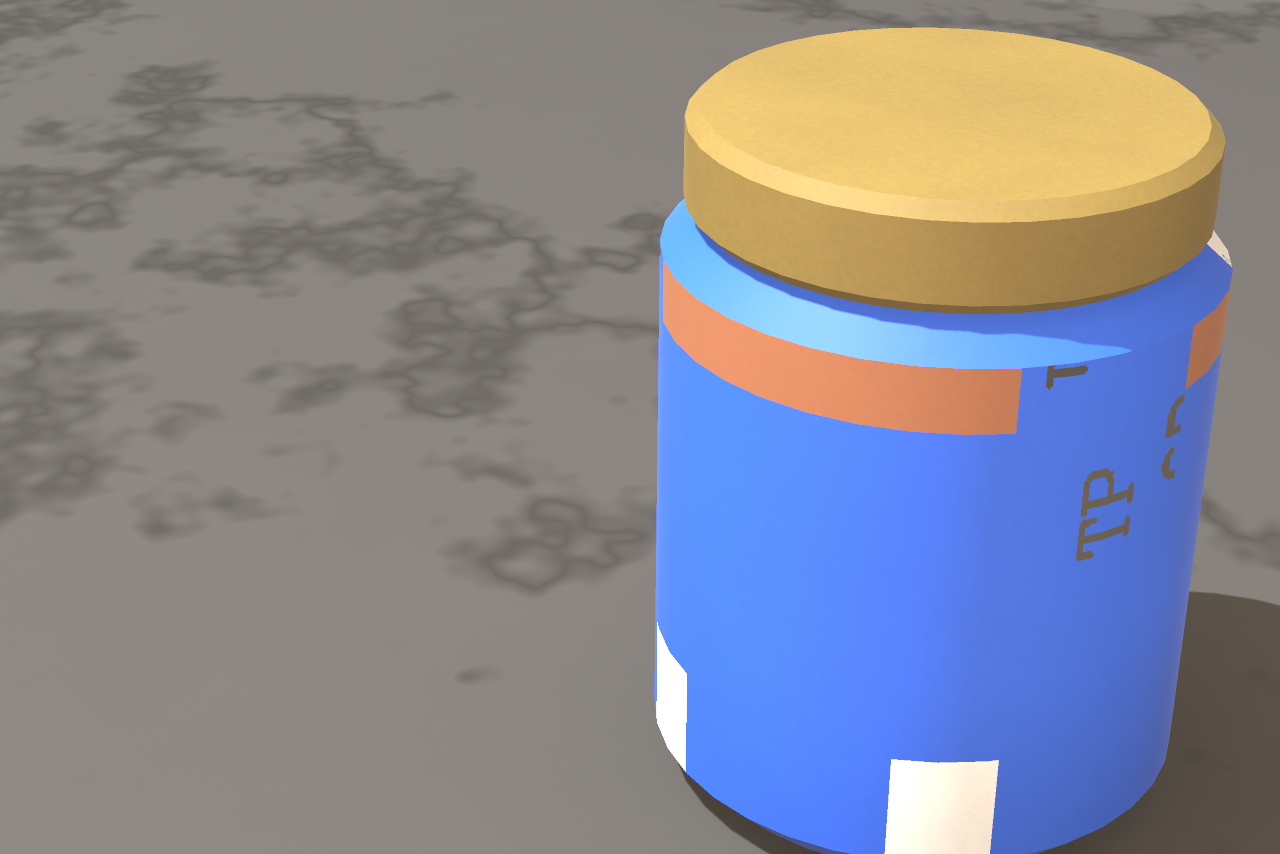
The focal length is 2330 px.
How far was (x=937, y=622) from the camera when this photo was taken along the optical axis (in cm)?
30.2

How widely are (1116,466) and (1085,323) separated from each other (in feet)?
0.067

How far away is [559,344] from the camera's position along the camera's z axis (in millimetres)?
479

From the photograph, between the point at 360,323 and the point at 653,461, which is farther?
the point at 360,323

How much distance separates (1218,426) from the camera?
17.67 inches

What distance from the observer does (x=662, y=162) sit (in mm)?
571

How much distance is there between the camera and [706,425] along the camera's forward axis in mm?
309

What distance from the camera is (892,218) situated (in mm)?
281

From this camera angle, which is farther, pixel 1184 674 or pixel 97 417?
pixel 97 417

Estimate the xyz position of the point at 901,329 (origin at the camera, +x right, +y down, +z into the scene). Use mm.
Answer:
(32, -12, 287)

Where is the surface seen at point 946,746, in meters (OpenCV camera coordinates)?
(0.041, 0.043, 0.311)

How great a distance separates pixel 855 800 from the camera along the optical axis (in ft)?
1.040

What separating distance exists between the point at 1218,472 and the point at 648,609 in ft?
0.383

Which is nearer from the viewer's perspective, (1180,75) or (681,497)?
(681,497)

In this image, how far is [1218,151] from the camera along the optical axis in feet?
0.983

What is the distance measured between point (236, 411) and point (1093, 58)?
0.638 ft

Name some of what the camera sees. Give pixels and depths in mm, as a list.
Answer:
- jar (933, 435): 289 mm

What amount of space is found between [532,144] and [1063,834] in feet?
0.987
